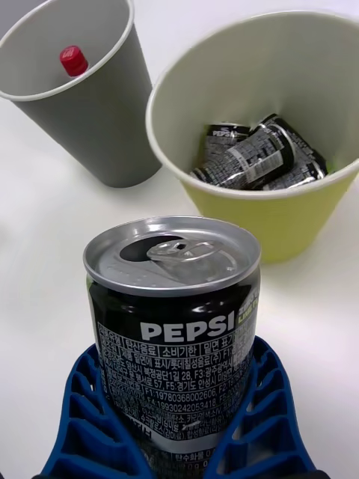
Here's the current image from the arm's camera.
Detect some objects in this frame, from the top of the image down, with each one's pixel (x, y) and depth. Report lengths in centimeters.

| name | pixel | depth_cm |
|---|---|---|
| red bottle cap | [72, 58] | 36.8 |
| yellow bucket | [303, 67] | 30.4 |

